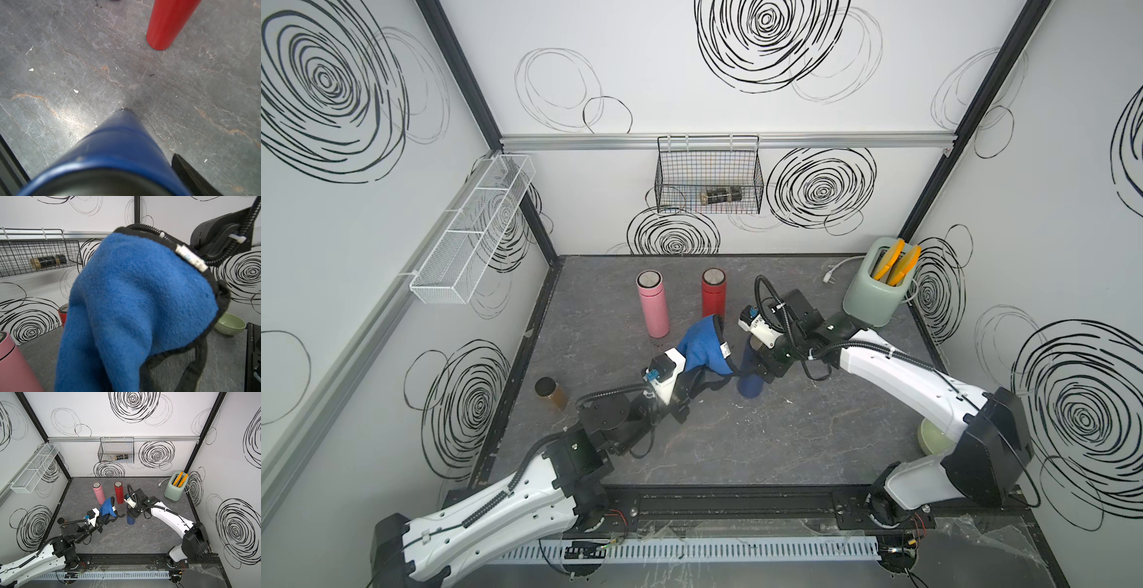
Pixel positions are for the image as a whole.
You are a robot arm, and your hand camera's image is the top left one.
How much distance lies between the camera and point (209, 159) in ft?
0.806

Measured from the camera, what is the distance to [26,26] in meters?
0.257

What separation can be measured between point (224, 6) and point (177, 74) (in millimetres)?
198

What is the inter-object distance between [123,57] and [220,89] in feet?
0.770

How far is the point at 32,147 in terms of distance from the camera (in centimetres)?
23.8

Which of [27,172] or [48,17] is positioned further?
[48,17]

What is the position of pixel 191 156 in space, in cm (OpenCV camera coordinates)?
(13.4, 12.0, 24.5)

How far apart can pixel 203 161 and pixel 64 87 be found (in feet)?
1.139

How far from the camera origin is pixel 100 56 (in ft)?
0.840

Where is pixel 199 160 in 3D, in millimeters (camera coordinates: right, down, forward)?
(151, 127, 245)

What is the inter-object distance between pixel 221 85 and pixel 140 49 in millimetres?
201

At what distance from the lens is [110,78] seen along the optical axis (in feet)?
0.830

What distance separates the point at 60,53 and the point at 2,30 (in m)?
0.156

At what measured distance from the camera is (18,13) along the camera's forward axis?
0.259 metres

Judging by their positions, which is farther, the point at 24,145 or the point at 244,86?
the point at 244,86

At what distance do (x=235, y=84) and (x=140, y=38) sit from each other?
241 millimetres

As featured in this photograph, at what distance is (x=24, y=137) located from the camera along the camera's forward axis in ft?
0.786

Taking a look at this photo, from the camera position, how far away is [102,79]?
0.828 feet

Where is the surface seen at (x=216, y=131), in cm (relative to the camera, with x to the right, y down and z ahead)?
(19.1, 6.9, 25.0)

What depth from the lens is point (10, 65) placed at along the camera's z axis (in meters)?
0.250
